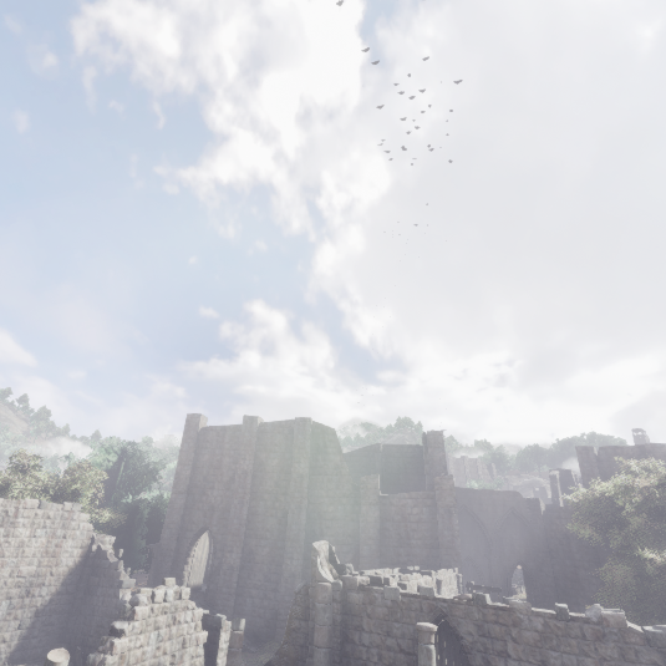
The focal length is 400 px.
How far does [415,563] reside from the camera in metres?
26.1

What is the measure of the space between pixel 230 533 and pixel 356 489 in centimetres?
925

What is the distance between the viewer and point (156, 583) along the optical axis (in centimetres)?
2768

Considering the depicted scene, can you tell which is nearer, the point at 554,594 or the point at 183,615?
the point at 183,615

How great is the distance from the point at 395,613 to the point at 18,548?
18099mm

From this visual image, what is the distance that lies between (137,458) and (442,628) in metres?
33.8

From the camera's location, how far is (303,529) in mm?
27658

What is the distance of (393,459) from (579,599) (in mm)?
16426

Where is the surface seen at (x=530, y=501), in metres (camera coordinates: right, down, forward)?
(16.87, 14.72, 35.51)

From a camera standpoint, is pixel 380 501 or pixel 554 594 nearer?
pixel 380 501

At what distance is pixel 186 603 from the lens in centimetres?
1648

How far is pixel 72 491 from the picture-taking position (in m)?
22.9

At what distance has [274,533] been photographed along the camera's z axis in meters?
28.2

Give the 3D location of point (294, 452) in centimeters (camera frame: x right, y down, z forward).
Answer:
(-295, 916, 3002)

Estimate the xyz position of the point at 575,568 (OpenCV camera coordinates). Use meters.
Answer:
(18.58, 18.37, 32.25)

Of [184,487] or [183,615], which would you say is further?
[184,487]

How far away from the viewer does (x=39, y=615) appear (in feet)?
65.4

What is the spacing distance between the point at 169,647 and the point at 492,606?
1195cm

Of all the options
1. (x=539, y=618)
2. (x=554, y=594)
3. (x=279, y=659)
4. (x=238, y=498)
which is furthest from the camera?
(x=554, y=594)

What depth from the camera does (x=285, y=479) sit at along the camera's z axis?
29.6 m

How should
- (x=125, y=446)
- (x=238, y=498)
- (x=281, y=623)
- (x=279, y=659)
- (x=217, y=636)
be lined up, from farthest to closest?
(x=125, y=446), (x=238, y=498), (x=281, y=623), (x=217, y=636), (x=279, y=659)

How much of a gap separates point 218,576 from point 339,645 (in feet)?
50.5

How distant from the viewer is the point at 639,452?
106 ft
